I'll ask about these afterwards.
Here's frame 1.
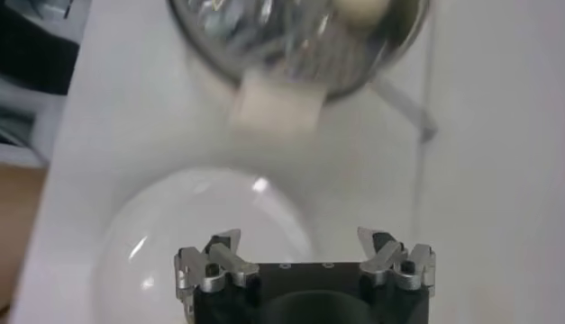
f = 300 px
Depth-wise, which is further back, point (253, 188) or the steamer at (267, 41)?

point (253, 188)

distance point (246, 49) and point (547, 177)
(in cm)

68.5 cm

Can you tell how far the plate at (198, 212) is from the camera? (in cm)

44.2 cm

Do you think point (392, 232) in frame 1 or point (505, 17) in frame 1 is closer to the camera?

point (392, 232) in frame 1

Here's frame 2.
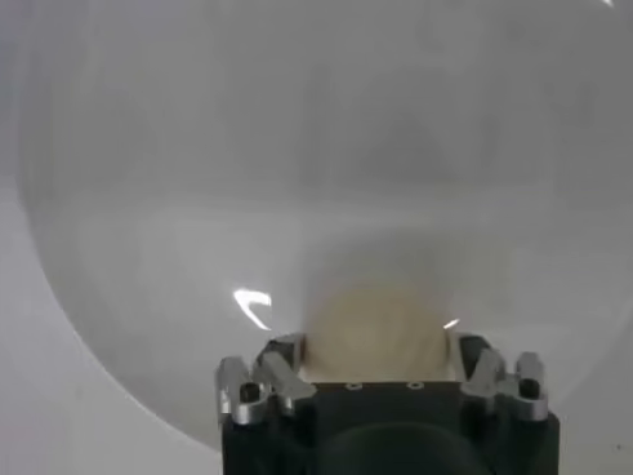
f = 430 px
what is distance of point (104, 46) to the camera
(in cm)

20.7 cm

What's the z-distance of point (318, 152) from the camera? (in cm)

21.5 cm

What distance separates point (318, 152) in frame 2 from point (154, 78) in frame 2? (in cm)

8.6 cm

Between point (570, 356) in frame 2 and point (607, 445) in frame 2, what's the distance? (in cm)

7.0 cm

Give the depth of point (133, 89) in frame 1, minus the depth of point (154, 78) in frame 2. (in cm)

23.5 cm

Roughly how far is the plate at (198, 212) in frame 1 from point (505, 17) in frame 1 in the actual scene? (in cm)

75.8 cm

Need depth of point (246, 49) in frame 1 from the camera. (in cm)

34.8 cm

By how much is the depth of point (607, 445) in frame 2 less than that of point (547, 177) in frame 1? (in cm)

38.5 cm

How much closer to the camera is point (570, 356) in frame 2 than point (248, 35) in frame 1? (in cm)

13.0 cm

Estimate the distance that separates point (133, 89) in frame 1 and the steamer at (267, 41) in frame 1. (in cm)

22.6 cm

